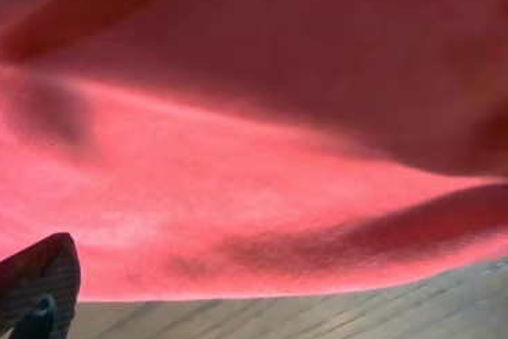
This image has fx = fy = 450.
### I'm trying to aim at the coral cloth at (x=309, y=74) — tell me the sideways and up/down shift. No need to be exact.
Right 0 centimetres, then up 4 centimetres.

